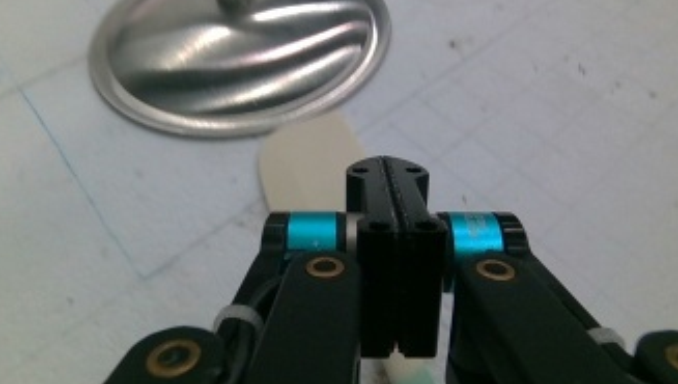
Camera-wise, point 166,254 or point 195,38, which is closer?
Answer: point 166,254
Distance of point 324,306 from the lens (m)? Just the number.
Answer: 0.061
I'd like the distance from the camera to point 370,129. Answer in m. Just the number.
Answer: 0.186
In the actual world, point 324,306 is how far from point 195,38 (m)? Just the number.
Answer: 0.179
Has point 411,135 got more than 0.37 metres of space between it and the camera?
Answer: Nope
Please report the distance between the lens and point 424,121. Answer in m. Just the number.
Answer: 0.188
